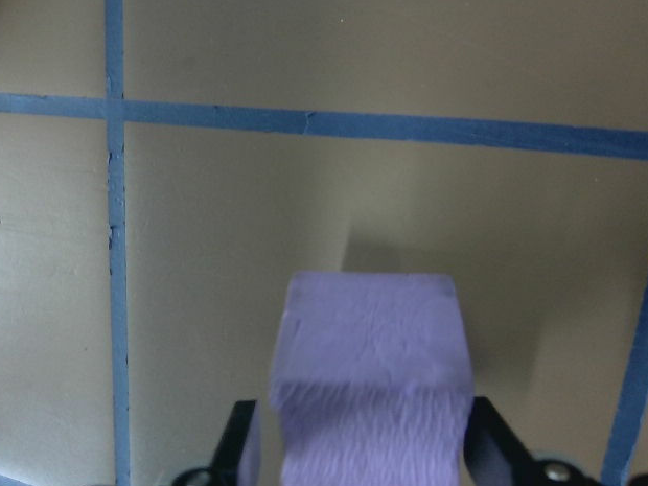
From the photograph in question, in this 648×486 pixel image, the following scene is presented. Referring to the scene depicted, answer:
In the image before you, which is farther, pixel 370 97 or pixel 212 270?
pixel 212 270

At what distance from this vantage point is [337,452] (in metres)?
0.143

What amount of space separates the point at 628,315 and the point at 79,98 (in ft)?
0.837

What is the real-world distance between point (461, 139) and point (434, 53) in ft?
0.110

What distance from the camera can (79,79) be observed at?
9.00 inches

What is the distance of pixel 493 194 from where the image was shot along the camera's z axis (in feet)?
0.608

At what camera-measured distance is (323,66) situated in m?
0.194

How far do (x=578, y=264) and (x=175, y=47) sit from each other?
189 mm

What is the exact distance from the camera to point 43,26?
229mm

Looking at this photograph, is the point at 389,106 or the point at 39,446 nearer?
the point at 389,106

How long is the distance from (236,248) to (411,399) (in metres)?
0.117

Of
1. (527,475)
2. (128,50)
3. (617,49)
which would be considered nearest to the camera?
(527,475)

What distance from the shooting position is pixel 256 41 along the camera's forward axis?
0.657ft

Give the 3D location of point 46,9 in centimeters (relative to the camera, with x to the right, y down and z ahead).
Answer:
(-13.1, -11.0, 22.6)

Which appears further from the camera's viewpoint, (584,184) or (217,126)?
(217,126)

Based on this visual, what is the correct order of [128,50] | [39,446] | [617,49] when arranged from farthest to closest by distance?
[39,446], [128,50], [617,49]

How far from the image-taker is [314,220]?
0.685ft

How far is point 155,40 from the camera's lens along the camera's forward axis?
21.3 centimetres

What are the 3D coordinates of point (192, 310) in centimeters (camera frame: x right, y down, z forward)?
(-6.4, 3.3, 23.7)

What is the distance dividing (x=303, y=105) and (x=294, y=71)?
0.014 m

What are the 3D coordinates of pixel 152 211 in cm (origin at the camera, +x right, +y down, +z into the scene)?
(-8.2, -1.5, 23.2)

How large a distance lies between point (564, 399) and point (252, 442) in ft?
0.428

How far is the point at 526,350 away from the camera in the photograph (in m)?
0.194
